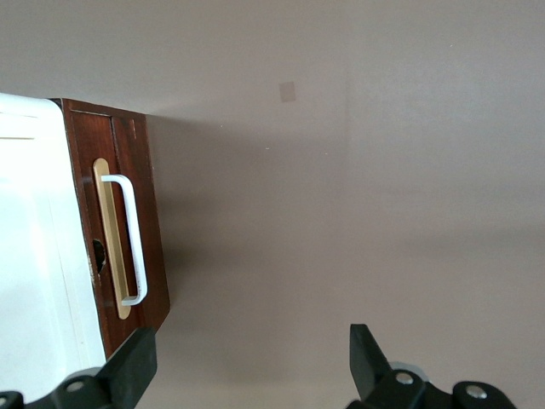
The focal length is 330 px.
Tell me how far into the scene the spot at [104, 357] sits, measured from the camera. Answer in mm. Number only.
385
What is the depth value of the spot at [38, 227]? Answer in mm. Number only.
295
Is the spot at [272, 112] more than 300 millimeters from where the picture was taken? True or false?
True
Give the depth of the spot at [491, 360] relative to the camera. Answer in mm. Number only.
614
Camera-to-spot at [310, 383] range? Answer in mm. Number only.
631
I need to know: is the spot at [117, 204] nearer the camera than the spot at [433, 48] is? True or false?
True
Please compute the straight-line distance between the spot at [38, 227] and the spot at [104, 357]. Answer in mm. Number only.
182
